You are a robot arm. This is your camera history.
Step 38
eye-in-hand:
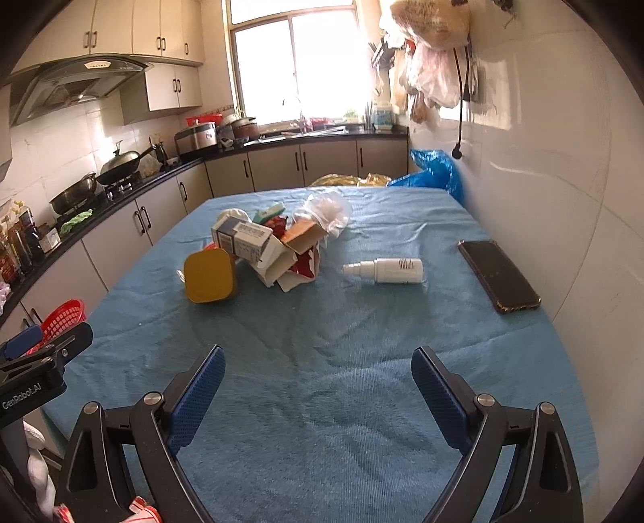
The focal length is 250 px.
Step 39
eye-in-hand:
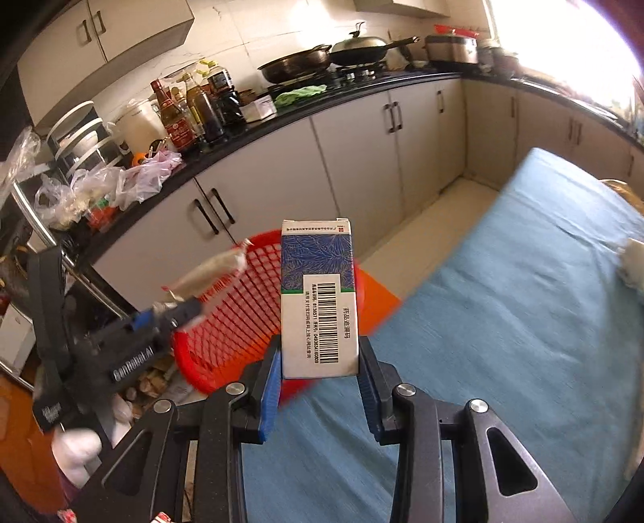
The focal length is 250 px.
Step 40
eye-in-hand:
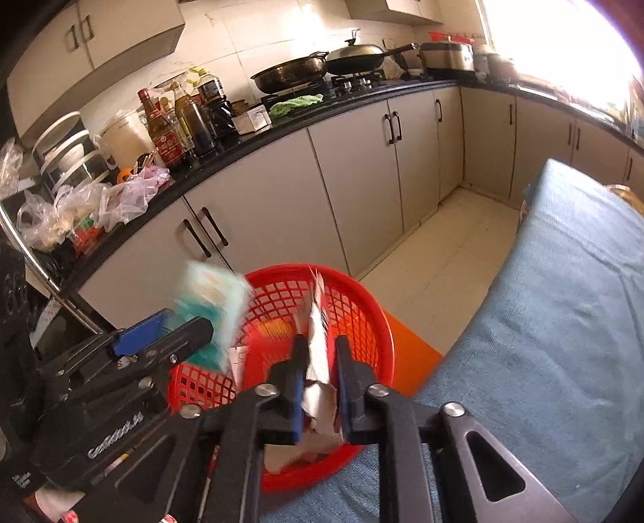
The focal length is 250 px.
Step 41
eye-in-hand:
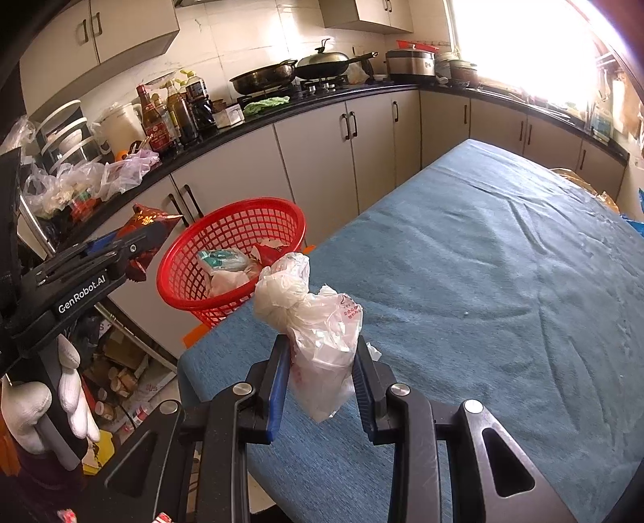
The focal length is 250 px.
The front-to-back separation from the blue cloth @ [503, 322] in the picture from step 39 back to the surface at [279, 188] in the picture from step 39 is 57.8 centimeters.
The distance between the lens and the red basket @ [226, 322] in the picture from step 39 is 30.6 centimeters.
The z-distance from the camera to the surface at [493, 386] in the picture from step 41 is 13.2 centimeters.
